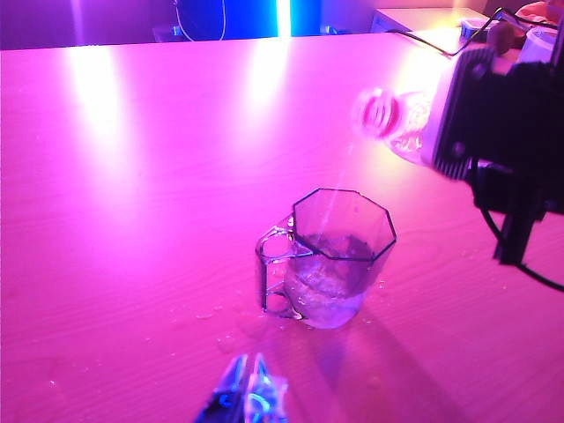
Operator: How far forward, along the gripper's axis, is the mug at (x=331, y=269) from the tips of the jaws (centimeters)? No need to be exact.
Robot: approx. 16 cm
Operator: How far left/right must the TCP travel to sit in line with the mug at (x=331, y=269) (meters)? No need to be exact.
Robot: right by 0.04 m
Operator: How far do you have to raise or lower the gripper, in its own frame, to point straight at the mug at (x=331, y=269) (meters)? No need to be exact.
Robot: down by 0.09 m
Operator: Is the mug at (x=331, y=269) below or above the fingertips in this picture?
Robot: above
